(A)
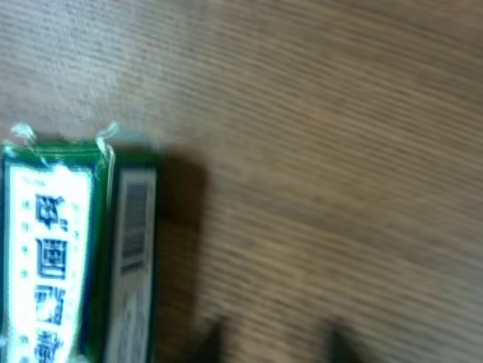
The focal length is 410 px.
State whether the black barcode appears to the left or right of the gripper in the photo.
Left
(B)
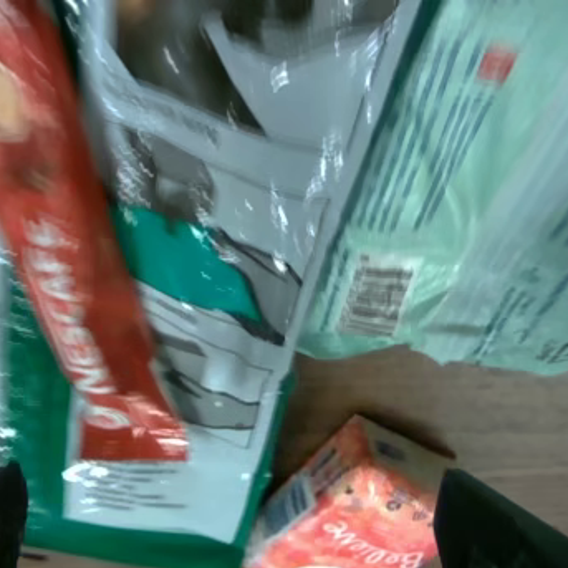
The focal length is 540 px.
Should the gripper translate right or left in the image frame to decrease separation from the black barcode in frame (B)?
Right
